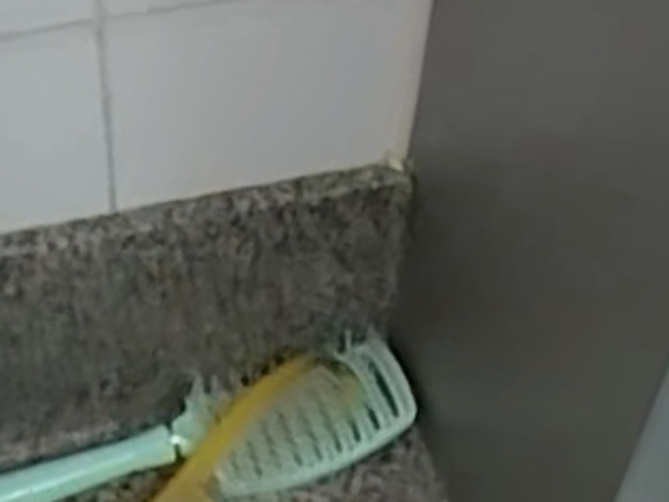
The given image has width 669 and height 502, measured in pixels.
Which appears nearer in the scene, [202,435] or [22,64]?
[22,64]

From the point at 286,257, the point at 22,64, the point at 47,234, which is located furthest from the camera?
the point at 286,257

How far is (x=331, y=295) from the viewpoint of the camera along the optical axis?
71.2 centimetres

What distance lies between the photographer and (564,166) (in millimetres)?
683

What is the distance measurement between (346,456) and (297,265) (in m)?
0.112

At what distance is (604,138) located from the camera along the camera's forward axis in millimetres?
661

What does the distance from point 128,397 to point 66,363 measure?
49mm

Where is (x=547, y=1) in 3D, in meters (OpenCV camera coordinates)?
(0.103, -0.121, 0.624)

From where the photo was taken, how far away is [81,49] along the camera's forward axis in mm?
554

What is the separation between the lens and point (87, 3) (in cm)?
54.0

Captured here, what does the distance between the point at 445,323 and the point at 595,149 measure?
0.480 feet

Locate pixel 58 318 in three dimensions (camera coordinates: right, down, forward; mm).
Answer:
(-141, 35, 643)

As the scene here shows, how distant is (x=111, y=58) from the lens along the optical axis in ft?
1.854

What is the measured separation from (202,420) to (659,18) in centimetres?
31.4

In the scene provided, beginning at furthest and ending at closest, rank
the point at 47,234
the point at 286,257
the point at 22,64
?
the point at 286,257, the point at 47,234, the point at 22,64

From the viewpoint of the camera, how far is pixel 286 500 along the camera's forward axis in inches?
27.08

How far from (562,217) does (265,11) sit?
217mm

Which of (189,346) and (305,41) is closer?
(305,41)

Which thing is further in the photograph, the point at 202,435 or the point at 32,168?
the point at 202,435

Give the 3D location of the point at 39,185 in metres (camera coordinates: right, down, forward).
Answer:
(-0.140, -0.031, 0.597)

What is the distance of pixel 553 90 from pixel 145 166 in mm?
213

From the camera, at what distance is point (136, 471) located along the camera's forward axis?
26.82 inches

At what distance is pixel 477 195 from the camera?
0.716 meters
